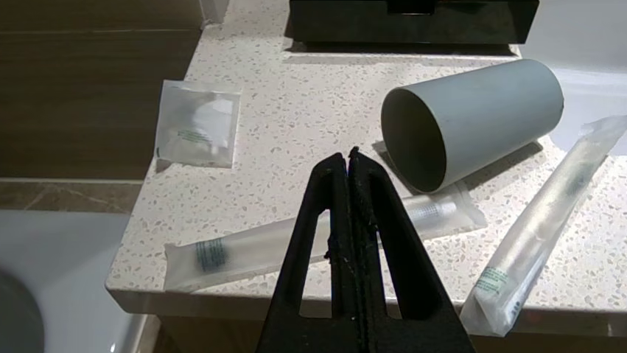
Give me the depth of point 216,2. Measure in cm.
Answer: Approx. 50.1 centimeters.
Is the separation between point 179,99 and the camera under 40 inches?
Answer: Yes.
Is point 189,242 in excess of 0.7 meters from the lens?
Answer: No.
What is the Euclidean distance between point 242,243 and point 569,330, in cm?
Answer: Approx. 21.7 centimeters.
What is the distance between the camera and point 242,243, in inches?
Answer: Approx. 12.5 inches.
